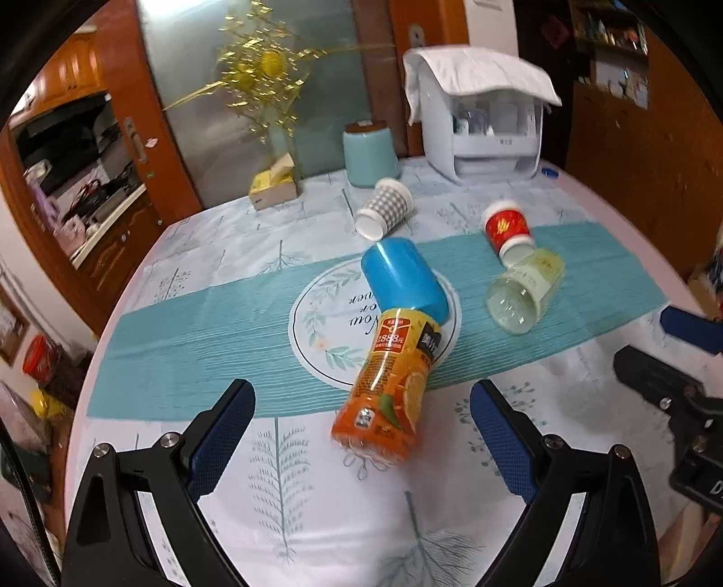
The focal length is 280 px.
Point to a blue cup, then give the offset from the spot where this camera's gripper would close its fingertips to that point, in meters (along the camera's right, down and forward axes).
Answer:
[402, 282], offset (0.043, -0.058, 0.142)

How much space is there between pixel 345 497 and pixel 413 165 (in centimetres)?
67.9

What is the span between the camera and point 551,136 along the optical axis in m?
1.519

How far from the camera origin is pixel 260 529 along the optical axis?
0.574 ft

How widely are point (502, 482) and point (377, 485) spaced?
4.22 inches

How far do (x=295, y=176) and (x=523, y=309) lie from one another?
630 millimetres

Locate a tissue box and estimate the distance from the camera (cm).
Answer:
(274, 188), 53.7 cm

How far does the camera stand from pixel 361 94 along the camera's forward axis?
55.6 centimetres

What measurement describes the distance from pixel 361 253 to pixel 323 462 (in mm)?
286

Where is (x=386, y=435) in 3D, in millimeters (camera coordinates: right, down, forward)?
(18, 87, 173)

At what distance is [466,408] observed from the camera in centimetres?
23.1

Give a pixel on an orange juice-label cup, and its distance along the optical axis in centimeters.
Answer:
(384, 384), 19.8 centimeters

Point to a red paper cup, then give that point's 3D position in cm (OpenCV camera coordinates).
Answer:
(506, 230), at (19.0, -9.8, 31.6)

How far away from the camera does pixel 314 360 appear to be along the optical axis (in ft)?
0.960

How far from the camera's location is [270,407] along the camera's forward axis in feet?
0.850

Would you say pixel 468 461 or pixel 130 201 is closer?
pixel 468 461

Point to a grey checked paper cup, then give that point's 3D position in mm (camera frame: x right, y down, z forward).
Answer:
(384, 208), at (36, -143, 386)

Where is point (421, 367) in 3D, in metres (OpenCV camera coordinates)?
(0.049, 0.049, 0.215)

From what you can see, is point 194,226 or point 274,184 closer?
point 274,184

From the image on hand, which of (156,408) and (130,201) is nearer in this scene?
(156,408)

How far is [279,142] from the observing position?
602 mm

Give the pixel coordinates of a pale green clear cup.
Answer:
(527,291)

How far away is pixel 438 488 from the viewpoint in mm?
186
